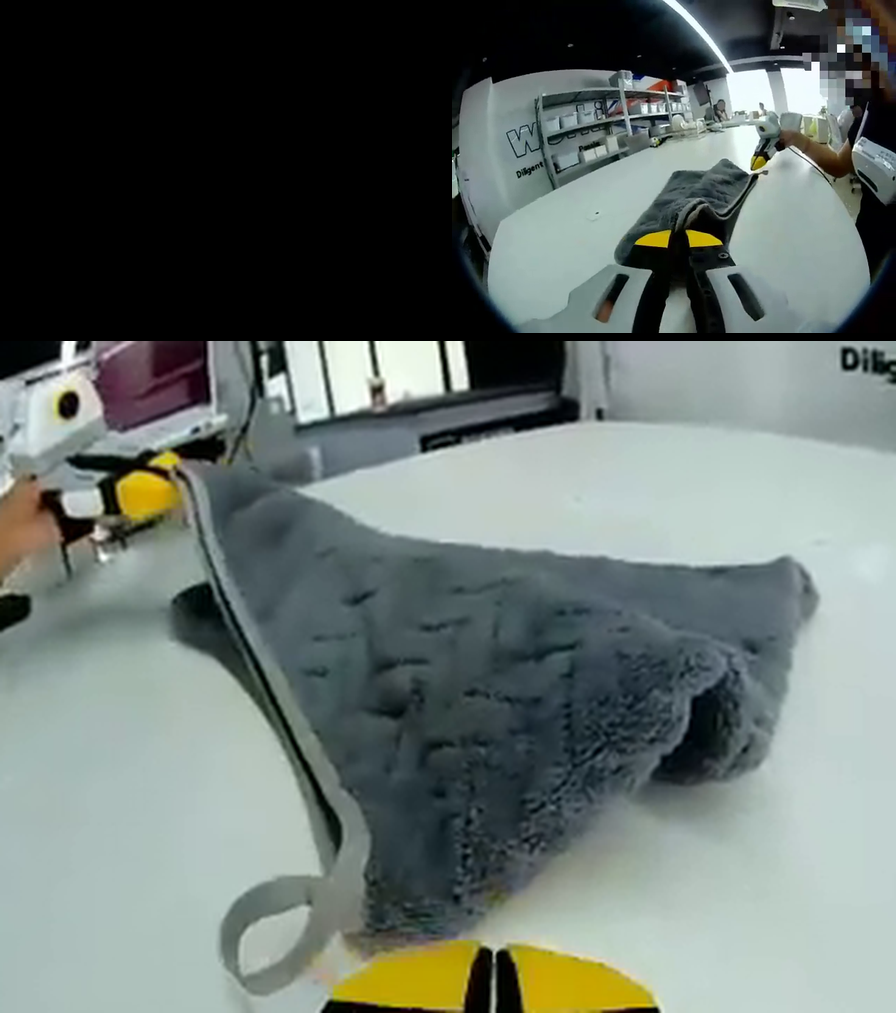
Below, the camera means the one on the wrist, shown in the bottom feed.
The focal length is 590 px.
Comparing point (754, 382) with the towel at (488, 689), the object at greater depth is point (754, 382).
The range from the camera to point (695, 647) is 6.4 inches.
The distance between the lens and point (536, 386) is 103.2 inches.
Point (110, 941) is at a depth of 6.1 inches.
The actual distance between point (830, 611) and the towel at (488, 689) is close to 8.6 inches.
In camera coordinates, point (830, 611) has a depth of 10.8 inches.
Point (417, 905) lies at roughly 5.9 inches from the camera.
The depth of point (35, 608) is 22.1 inches.
